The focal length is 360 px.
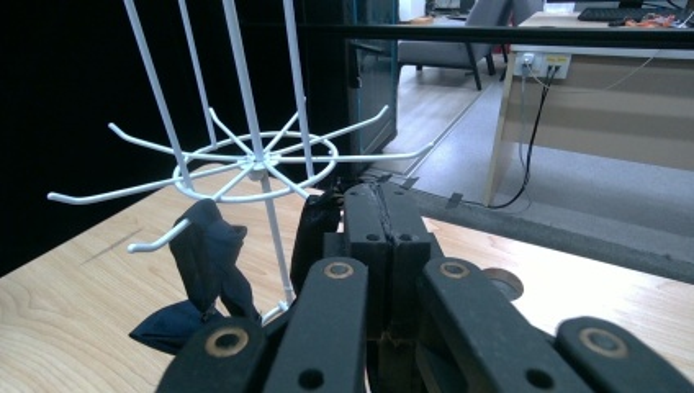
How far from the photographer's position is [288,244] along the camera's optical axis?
467mm

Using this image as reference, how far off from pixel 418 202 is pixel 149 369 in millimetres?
1497

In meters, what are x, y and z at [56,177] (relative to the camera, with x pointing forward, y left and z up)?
(0.996, 0.817, 0.056)

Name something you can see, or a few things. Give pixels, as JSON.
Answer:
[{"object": "free hook", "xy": [392, 158]}]

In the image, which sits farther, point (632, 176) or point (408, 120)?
point (408, 120)

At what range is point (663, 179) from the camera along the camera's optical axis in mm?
1708

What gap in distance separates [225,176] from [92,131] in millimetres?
694

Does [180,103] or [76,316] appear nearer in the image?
[76,316]

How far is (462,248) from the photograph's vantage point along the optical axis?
441mm

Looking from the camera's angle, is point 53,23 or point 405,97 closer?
point 53,23

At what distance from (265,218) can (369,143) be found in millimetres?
1425

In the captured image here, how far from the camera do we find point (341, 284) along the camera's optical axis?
2.63 inches

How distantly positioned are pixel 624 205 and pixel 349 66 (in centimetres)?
135.4

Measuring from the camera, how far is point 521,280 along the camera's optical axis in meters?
0.39

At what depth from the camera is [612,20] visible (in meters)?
1.23

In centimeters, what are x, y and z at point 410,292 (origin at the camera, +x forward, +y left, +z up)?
(8.3, -1.5, -2.2)

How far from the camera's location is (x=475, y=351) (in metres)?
0.05

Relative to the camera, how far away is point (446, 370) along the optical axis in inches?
2.72
